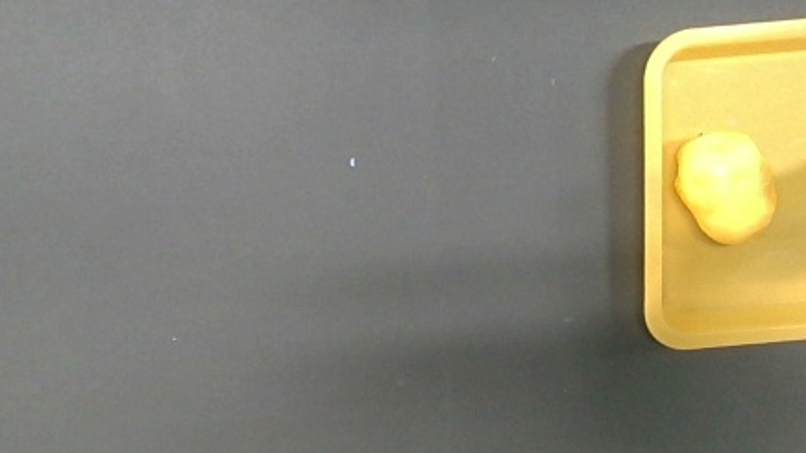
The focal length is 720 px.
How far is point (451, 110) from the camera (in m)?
0.598
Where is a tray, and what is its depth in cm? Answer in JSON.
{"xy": [742, 317], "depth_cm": 62.2}
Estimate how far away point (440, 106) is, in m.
0.598
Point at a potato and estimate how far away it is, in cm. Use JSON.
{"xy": [723, 185], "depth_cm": 54.6}
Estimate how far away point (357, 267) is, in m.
0.623
